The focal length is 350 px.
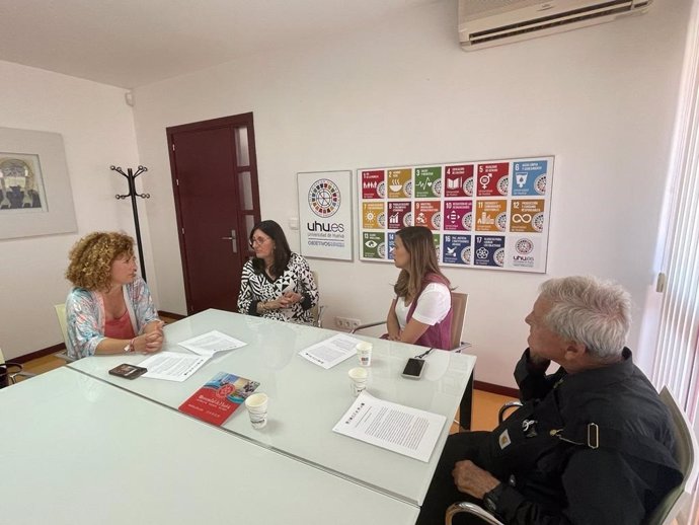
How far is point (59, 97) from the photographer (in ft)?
10.9

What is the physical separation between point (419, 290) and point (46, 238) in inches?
144

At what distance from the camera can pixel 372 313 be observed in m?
2.96

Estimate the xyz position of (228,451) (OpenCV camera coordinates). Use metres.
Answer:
(-0.36, 0.56, 1.02)

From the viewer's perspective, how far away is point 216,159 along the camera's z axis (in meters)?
3.47

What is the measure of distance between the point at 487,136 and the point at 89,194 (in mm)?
3881

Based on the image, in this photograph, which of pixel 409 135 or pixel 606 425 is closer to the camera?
pixel 606 425

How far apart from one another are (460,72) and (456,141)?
442mm

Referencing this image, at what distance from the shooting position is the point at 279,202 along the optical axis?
3.21 metres

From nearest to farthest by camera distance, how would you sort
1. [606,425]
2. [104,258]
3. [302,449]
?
1. [606,425]
2. [302,449]
3. [104,258]

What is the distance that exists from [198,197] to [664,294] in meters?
3.91

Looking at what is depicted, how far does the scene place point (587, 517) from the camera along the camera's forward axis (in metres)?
0.78

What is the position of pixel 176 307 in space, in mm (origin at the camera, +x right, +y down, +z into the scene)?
(-2101, 548, 4203)

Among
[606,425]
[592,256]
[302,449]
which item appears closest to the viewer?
[606,425]

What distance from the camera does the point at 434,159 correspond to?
2.51 m

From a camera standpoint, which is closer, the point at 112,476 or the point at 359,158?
the point at 112,476

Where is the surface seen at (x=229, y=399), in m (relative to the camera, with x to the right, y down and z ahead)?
(-0.43, 0.49, 1.24)

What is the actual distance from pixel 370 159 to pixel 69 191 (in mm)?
3024

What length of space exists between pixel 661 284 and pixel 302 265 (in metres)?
2.15

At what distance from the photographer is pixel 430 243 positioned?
182cm

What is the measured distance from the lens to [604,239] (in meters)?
2.14

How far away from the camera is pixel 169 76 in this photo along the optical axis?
3531mm

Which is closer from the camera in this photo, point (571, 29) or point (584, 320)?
point (584, 320)
